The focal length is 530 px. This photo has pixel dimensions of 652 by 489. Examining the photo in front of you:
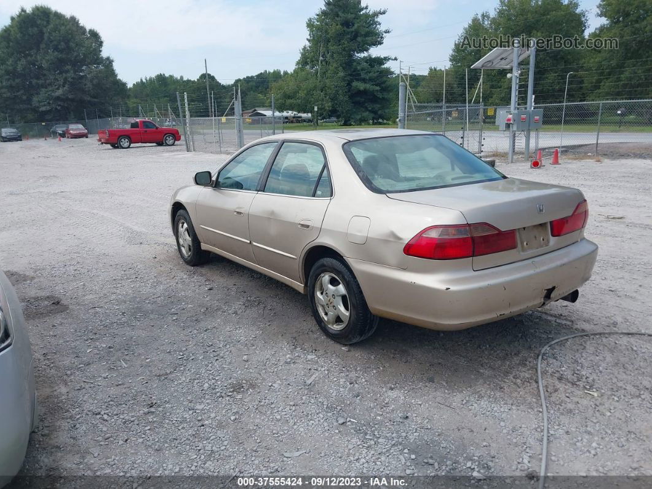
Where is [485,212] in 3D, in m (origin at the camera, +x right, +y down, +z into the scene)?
(0.99, -0.20, 3.26)

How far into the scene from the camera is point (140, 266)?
251 inches

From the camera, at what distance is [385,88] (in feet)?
185

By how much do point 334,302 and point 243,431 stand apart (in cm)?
123

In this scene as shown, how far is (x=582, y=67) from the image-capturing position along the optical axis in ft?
162

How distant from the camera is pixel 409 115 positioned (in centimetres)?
1906

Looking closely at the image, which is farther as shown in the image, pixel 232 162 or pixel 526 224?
pixel 232 162

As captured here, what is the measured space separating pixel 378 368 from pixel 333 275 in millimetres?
743

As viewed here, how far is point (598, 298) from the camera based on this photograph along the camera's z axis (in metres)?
4.73

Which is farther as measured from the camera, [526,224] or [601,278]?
[601,278]

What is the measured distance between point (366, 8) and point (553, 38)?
63.5 ft

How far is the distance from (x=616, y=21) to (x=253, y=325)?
58169 millimetres

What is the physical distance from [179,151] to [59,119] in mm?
40765

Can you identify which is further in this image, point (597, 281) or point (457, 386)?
point (597, 281)

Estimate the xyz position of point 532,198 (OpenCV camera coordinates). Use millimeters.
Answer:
(1372, -307, 3498)

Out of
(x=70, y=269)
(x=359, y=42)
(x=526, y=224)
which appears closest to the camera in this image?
(x=526, y=224)

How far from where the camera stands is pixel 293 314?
4699mm

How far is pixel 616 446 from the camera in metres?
2.75

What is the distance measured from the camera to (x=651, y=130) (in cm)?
2581

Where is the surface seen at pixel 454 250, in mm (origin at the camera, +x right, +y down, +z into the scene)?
(780, 37, 3184)

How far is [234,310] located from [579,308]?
119 inches

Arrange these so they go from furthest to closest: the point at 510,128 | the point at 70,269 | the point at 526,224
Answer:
the point at 510,128
the point at 70,269
the point at 526,224

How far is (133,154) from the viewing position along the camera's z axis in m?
27.0
